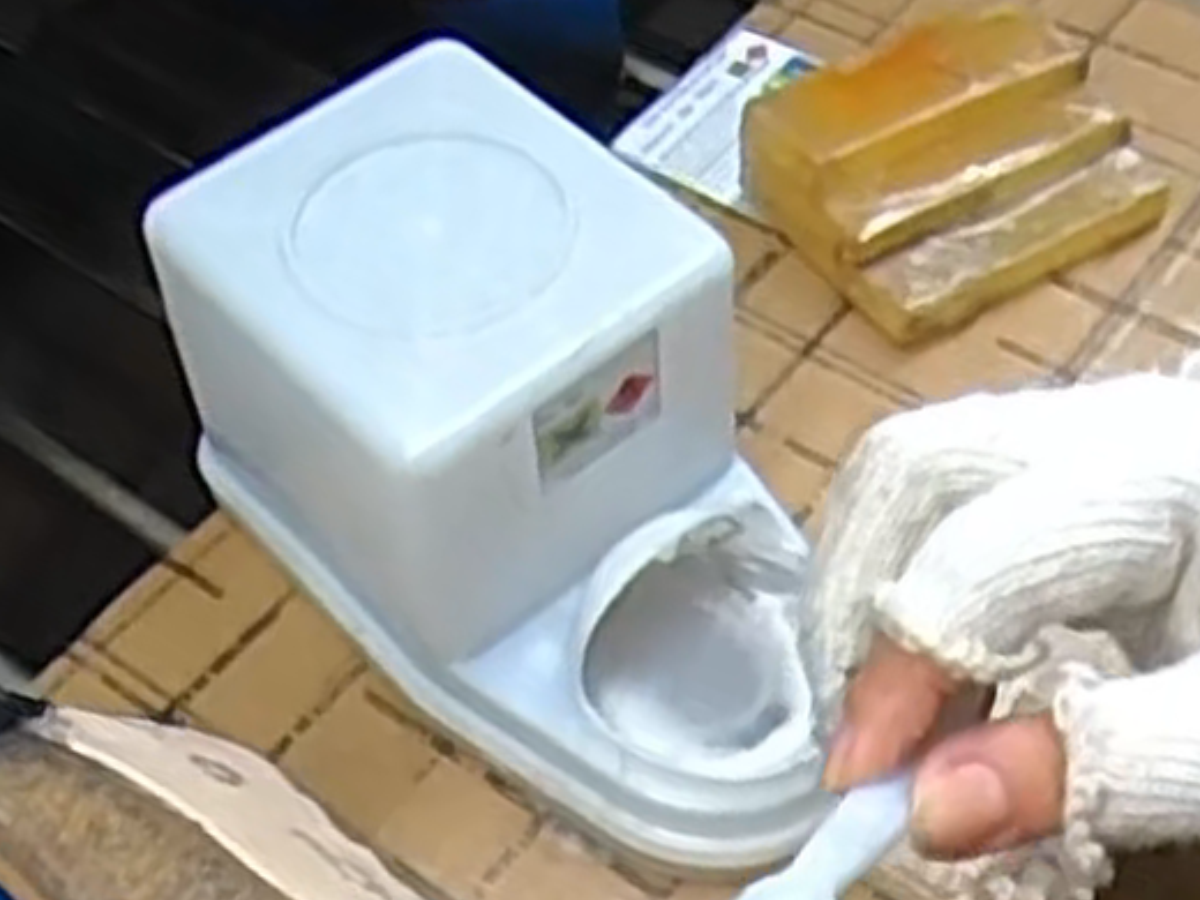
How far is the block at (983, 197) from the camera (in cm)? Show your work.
Edges: (763, 222), (1086, 56)
Actual size ≈ 10.6 cm
Size in pixels = √((1086 - 763)² + (222 - 56)²) = 363 px
Focal length ≈ 1790 px
Distance = focal length × actual size / size in pixels = 1790 × 10.6 / 363 = 52.3 cm
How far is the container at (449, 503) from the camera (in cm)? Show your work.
Edges: (176, 183), (805, 838)
Actual size ≈ 21.2 cm
Size in pixels = √((805 - 176)² + (838 - 183)²) = 908 px
Distance = focal length × actual size / size in pixels = 1790 × 21.2 / 908 = 41.8 cm
